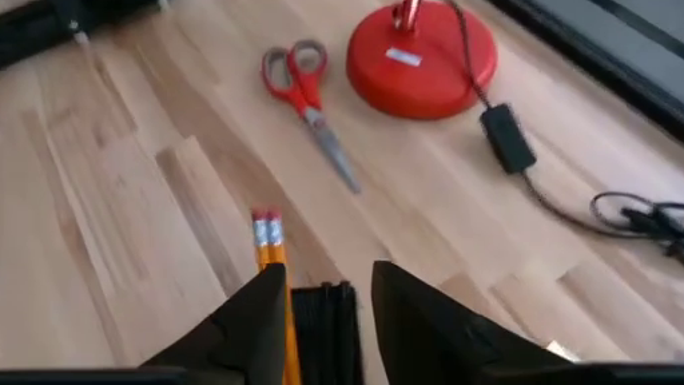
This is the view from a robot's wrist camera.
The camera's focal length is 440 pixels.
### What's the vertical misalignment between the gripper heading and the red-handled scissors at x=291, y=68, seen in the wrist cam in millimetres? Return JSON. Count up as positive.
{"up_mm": 30}

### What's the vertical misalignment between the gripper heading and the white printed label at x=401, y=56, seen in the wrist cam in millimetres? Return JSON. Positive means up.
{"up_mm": 43}

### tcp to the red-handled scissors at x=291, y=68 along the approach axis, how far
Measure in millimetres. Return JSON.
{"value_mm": 381}

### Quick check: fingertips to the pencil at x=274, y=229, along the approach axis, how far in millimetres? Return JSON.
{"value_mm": 115}

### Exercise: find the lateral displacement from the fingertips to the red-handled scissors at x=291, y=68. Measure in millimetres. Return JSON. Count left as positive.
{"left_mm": 13}

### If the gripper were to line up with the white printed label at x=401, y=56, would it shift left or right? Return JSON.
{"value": "right"}

